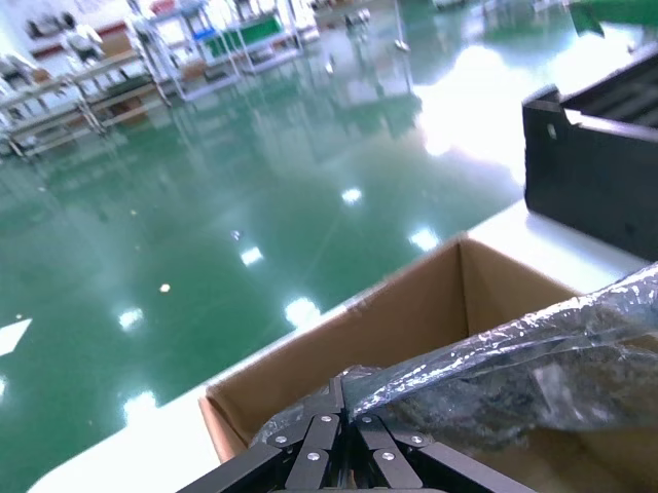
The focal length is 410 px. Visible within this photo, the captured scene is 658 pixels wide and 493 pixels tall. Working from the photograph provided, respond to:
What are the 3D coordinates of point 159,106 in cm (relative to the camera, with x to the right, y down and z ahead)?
(-246.1, -205.0, 593.5)

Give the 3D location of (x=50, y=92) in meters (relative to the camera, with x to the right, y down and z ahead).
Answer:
(-3.775, -2.083, 5.472)

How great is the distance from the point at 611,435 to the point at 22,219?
4.391 meters

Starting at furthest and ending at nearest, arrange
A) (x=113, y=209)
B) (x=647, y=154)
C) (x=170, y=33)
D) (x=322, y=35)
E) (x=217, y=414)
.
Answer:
(x=322, y=35), (x=170, y=33), (x=113, y=209), (x=647, y=154), (x=217, y=414)

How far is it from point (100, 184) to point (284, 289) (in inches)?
111.45

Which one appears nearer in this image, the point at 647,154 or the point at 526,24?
the point at 647,154

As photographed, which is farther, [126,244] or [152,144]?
[152,144]

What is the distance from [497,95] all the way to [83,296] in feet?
9.792

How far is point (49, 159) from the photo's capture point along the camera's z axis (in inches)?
200.61

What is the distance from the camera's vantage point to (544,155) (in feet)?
1.762

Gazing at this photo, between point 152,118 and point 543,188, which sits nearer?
point 543,188

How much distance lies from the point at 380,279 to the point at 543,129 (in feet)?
3.835

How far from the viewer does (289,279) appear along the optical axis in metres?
1.825

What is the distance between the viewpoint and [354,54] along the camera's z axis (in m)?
5.033

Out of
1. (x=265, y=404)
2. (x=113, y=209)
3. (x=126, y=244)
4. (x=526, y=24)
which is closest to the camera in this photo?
(x=265, y=404)

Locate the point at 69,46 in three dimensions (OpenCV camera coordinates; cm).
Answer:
(-367.0, -283.2, 570.3)

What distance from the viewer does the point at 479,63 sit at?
352.2 cm

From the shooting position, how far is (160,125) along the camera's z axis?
486.4 centimetres

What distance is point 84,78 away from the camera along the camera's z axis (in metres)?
5.353

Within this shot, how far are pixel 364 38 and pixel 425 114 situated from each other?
3358 mm

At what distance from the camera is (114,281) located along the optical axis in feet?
7.374

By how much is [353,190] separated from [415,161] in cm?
42.7

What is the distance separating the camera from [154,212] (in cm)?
288.1
